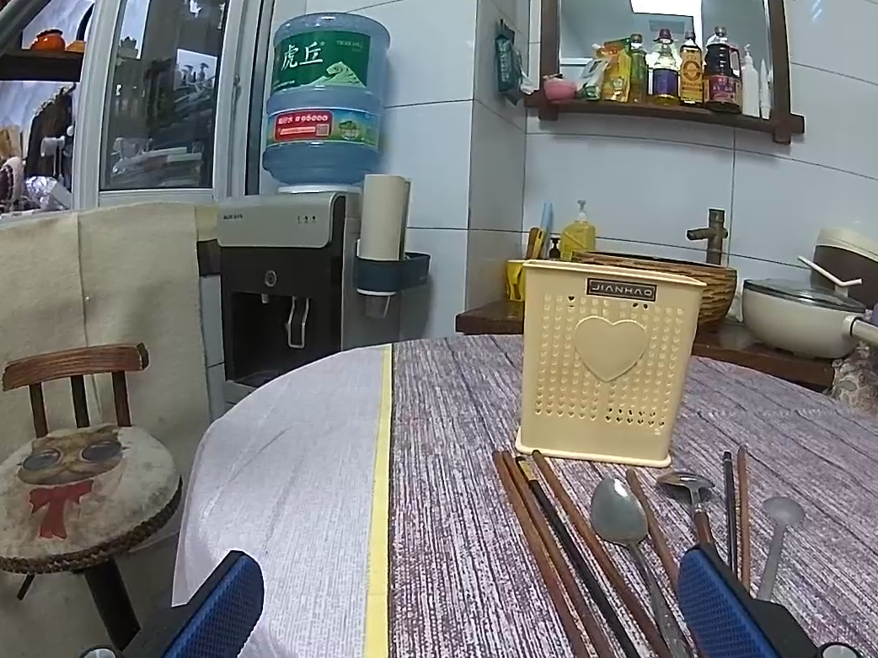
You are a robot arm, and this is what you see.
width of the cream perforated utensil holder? Roughly 131 mm
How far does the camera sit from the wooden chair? Roughly 546 mm
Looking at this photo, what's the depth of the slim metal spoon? Roughly 322 mm
